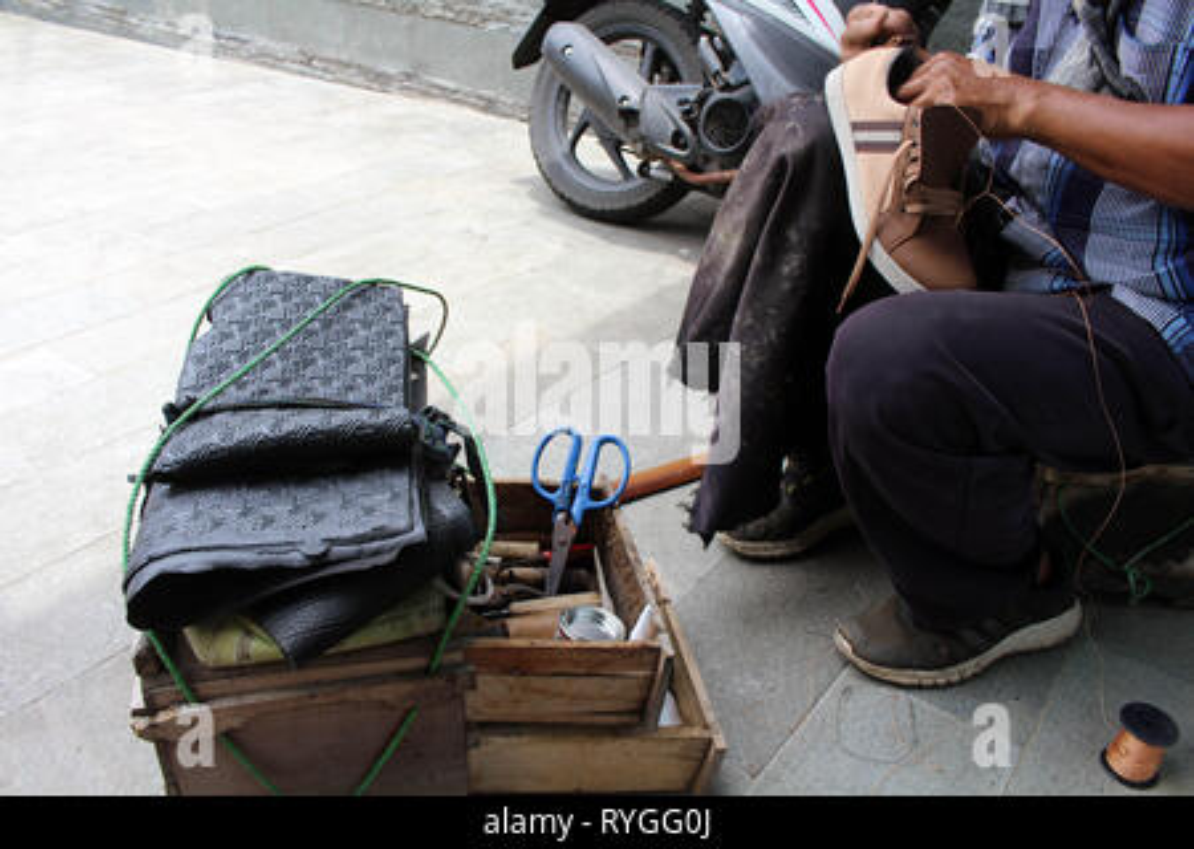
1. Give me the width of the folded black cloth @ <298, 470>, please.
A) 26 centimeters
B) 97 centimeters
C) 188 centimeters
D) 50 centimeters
A
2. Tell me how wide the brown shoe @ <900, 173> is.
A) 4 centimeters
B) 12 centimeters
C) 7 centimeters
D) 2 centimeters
B
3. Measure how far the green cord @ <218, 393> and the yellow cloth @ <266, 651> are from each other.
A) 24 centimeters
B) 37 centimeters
A
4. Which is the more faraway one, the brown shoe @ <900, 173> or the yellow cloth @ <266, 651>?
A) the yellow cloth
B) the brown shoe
B
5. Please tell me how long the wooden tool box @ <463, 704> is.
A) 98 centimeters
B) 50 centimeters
B
